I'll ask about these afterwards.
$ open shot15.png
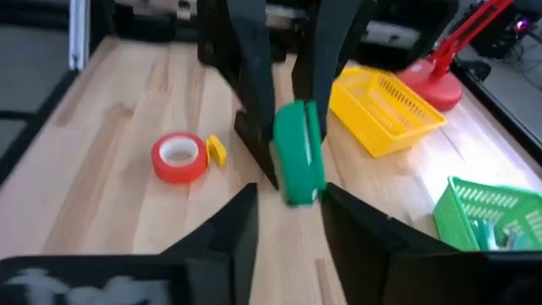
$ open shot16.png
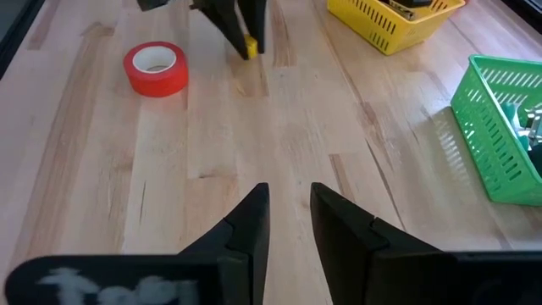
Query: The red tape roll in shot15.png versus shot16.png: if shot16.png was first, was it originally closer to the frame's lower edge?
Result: No.
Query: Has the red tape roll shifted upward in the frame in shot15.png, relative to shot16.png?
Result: No.
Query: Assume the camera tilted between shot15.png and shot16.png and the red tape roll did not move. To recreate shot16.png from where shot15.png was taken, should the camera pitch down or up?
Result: Down.
